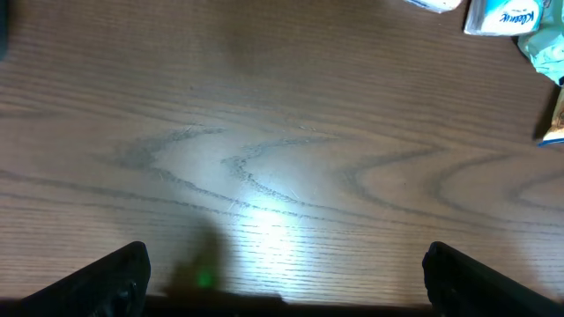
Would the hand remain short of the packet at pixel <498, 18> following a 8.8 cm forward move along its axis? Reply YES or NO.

YES

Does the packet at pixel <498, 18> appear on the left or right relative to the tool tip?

right

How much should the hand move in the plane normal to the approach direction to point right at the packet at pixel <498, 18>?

right: 17.5 cm, up: 7.4 cm

